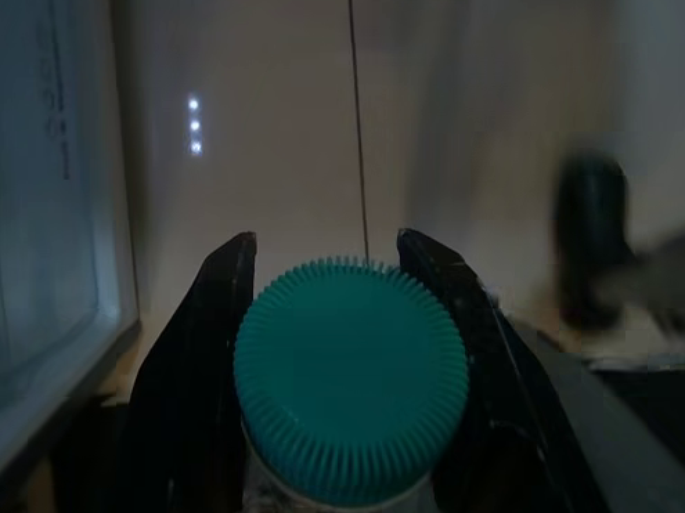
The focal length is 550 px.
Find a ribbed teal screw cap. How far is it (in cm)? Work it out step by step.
Location: (353, 371)
Endpoints: (240, 401), (465, 363)
Apparent size = √((465 − 240)² + (401 − 363)²) = 228 px
Actual size ≈ 2.9 cm
Distance from the camera = focal length × actual size / apparent size = 550 × 2.9 / 228 = 7.0 cm
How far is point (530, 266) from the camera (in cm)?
61.3
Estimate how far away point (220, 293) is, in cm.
8.3
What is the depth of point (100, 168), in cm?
56.6
